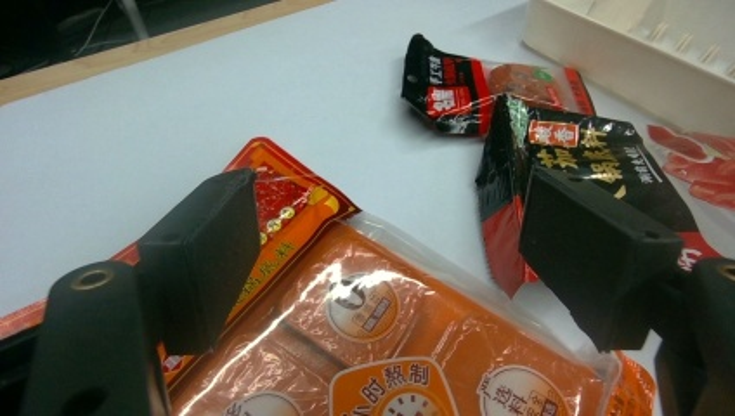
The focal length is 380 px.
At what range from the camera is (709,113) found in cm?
27.2

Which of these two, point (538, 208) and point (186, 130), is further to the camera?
point (186, 130)

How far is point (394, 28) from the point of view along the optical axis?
38.9 cm

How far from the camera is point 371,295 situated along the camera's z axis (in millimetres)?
182

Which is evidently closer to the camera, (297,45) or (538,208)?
(538,208)

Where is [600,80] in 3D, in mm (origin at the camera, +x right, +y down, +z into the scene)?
(203, -111, 325)

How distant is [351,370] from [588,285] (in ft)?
0.354

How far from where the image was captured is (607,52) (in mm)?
307

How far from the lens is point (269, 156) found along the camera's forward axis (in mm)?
245

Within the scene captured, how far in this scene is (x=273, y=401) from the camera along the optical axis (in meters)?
0.151

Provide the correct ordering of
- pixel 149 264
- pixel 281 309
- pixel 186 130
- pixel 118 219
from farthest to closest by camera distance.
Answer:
pixel 186 130, pixel 118 219, pixel 281 309, pixel 149 264

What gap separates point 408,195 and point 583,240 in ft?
0.547

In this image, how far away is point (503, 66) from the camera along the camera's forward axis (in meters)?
0.318

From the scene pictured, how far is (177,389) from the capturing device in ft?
0.510

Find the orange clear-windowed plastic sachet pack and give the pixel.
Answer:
(382, 347)

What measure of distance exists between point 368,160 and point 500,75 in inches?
5.42

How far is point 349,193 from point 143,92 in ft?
0.656

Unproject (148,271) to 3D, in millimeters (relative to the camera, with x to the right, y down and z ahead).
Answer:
(-41, 12, 70)
